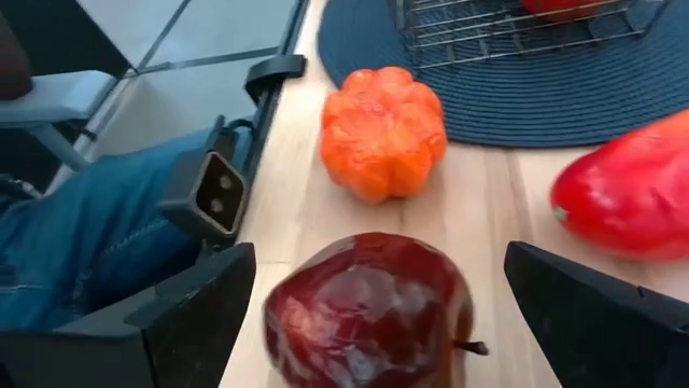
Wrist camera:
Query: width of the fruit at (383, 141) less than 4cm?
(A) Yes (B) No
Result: (B)
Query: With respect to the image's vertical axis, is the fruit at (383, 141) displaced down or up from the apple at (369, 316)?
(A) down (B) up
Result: (B)
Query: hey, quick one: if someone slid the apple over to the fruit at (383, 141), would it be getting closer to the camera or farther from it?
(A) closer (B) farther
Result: (B)
